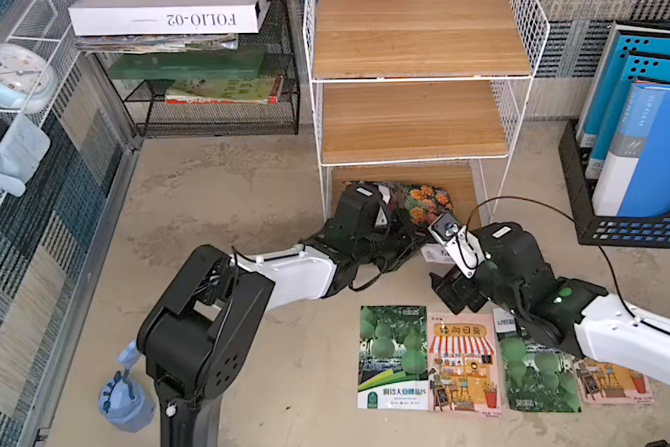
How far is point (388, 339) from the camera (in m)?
0.915
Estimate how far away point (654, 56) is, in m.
0.898
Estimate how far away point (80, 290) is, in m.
1.039
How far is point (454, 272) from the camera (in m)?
0.779
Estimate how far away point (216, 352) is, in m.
0.513
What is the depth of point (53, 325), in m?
0.969
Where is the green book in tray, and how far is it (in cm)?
(244, 64), 103.3 cm
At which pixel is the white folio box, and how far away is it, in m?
(183, 7), 0.807 m
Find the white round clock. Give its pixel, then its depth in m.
(13, 76), 0.760 m
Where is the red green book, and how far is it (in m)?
(249, 90), 1.028 m
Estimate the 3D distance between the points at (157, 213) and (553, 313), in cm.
80.2
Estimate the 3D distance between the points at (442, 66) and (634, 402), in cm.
60.6
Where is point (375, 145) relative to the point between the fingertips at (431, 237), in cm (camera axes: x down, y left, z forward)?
-15.5, 9.8, -7.6
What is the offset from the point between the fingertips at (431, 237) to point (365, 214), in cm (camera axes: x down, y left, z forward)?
-5.0, 11.4, -16.3
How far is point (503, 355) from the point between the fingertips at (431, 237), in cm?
22.5
